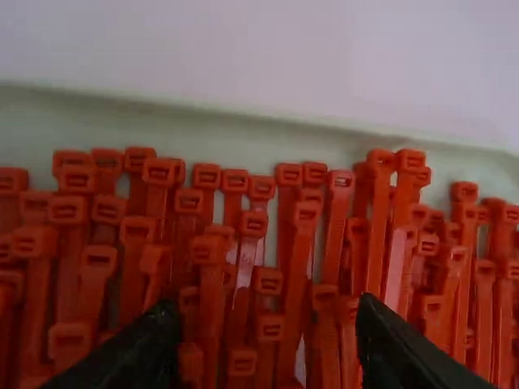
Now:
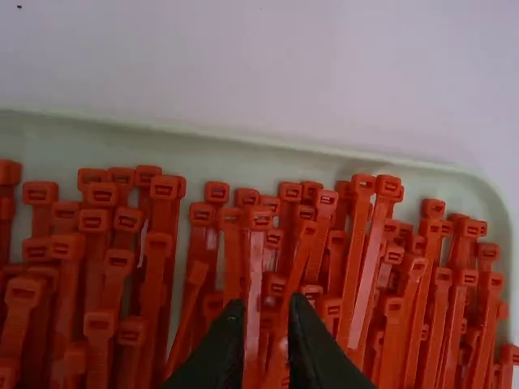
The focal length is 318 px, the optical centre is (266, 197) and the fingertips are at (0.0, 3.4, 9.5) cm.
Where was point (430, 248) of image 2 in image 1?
[467, 236]
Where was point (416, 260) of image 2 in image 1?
[455, 249]
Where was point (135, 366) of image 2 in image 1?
out of view
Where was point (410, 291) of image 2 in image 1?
[450, 287]
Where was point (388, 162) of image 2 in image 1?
[408, 138]
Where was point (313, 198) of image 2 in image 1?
[325, 181]
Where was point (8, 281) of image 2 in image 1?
out of view
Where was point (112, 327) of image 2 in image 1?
[87, 342]
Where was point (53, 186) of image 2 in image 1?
[22, 173]
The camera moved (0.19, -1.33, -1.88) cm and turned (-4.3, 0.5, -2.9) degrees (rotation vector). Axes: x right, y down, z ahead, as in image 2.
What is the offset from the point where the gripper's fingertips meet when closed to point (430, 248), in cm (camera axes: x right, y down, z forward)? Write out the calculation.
Same point in image 1: (467, 236)
Lens distortion: small
Without the rotation = (467, 236) rotated by (4.3, -0.5, 2.9) degrees = (460, 222)
Disparity in x = 460 − 430 = 30 px
Pixels from centre = 460 − 266 = 194 px
Depth = (focal length × move right − pixels from centre × move ahead) / disparity = (318 × 0.19 − 194 × (-1.88)) / 30 = (60.42 − (-364.72)) / 30 = 425.14 / 30 = 14.2 cm
Right of the camera = (x − centre x) × depth / focal length = (430 − 266) × 14.2 / 318 = 7.3 cm
Down from the camera = (y − centre y) × depth / focal length = (248 − 197) × 14.2 / 318 = 2.3 cm
From the fingertips = (right, down, depth) − fingertips = (7.3, 2.3, 14.2) − (0.0, 3.4, 9.5) = (7.3, -1.1, 4.7) cm
If I closed now, would that point be between the fingertips? no
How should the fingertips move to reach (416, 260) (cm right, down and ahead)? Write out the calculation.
Same point in image 1: (455, 249)
Lens distortion: small
Without the rotation = (455, 249) rotated by (4.3, -0.5, 2.9) degrees = (447, 234)
Disparity in x = 447 − 416 = 31 px
Pixels from centre = 447 − 266 = 181 px
Depth = (focal length × move right − pixels from centre × move ahead) / disparity = (318 × 0.19 − 181 × (-1.88)) / 31 = (60.42 − (-340.28)) / 31 = 400.7 / 31 = 12.9 cm
Right of the camera = (x − centre x) × depth / focal length = (416 − 266) × 12.9 / 318 = 6.1 cm
Down from the camera = (y − centre y) × depth / focal length = (260 − 197) × 12.9 / 318 = 2.6 cm
From the fingertips = (right, down, depth) − fingertips = (6.1, 2.6, 12.9) − (0.0, 3.4, 9.5) = (6.1, -0.8, 3.4) cm
If I closed now, would that point be between the fingertips? no
